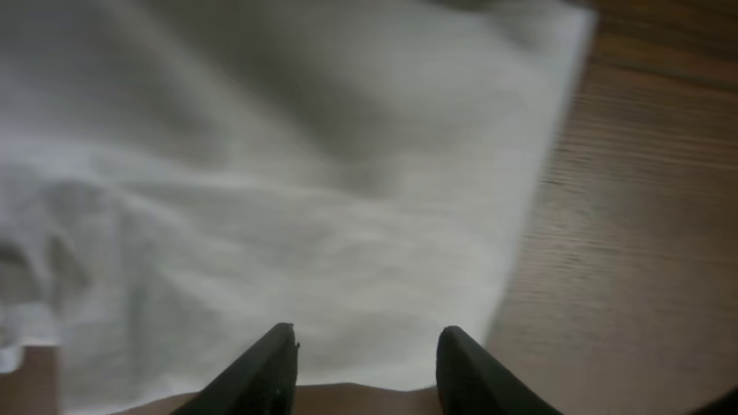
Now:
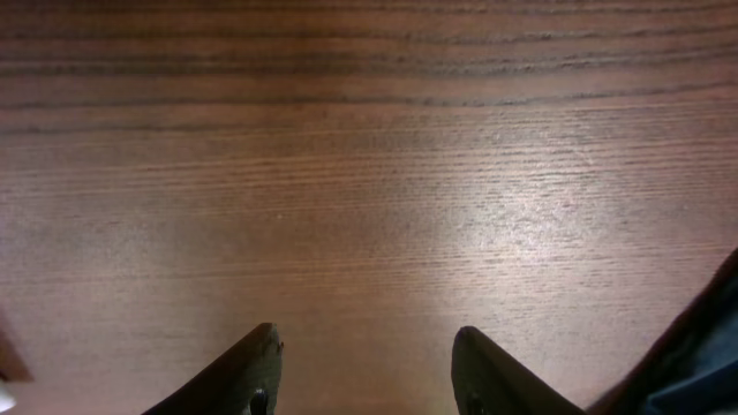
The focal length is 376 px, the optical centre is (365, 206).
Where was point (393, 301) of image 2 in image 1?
[554, 285]
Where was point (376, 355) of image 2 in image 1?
[508, 341]
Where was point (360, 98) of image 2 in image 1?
[629, 66]
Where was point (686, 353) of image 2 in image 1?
out of view
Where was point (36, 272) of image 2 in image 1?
[203, 201]
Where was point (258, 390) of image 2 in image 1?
on the gripper
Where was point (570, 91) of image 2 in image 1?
out of view
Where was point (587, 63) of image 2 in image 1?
out of view
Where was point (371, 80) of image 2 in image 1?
[650, 49]
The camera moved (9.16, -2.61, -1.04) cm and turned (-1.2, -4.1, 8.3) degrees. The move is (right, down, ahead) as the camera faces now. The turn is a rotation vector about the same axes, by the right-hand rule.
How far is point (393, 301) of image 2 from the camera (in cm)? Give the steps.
Match in image 1: (554, 285)
Lens distortion: small
Without the rotation = (554, 285) rotated by (1.2, 4.1, -8.3) degrees = (598, 249)
Parallax in x = 598 - 393 = 205 px
Pixels from centre = 598 - 365 = 233 px
Depth = (focal length × move right - pixels from centre × move ahead) / parallax = (376 × 9.16 - 233 × (-1.04)) / 205 = (3444.16 - (-242.32)) / 205 = 3686.48 / 205 = 18.0 cm
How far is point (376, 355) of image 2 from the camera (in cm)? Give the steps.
Match in image 1: (508, 341)
Lens distortion: small
Without the rotation = (508, 341) rotated by (1.2, 4.1, -8.3) degrees = (557, 312)
Parallax in x = 557 - 376 = 181 px
Pixels from centre = 557 - 365 = 192 px
Depth = (focal length × move right - pixels from centre × move ahead) / parallax = (376 × 9.16 - 192 × (-1.04)) / 181 = (3444.16 - (-199.68)) / 181 = 3643.84 / 181 = 20.1 cm
